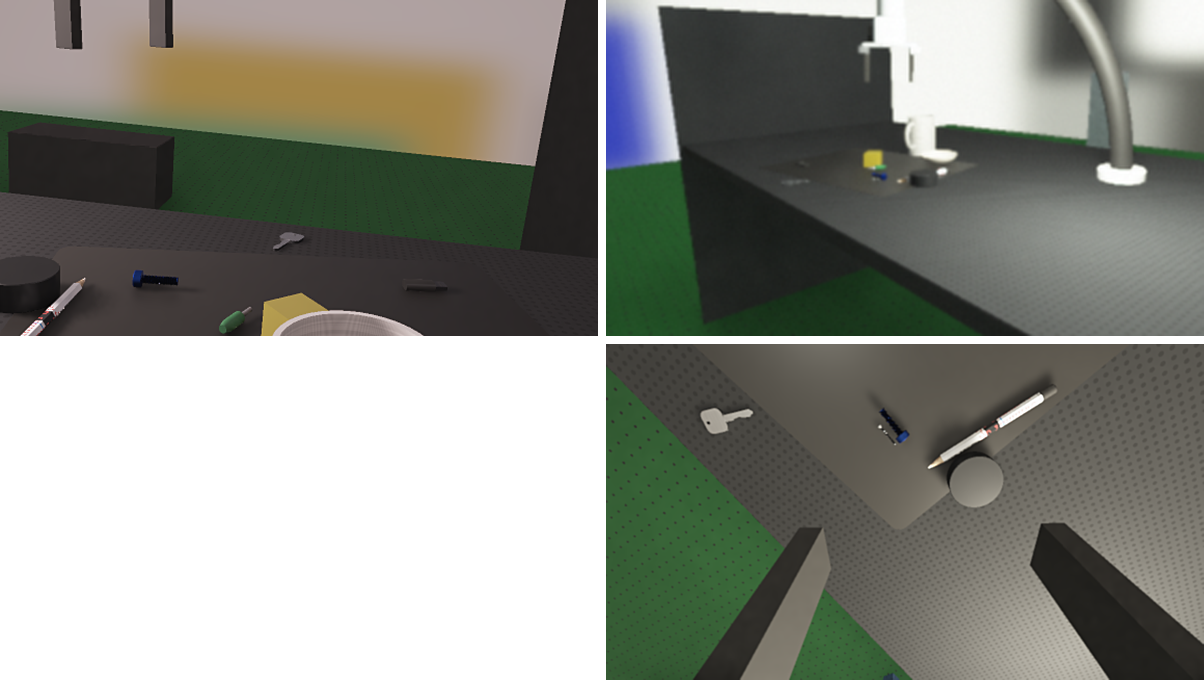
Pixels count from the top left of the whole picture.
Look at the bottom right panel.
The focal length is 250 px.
**Estimate how far from the lens the bolt @ [895, 427] is. (Unit: cm) Roughly is fine. Don't use digits.**
twenty-seven centimetres

**I'd like the distance from the camera to the cylinder @ [974, 479]. (Unit: cm) Roughly is fine. Don't use digits.**
twenty-eight centimetres

**Which would the camera see as farther away: point [856, 647] or the key @ [721, 419]?**
point [856, 647]

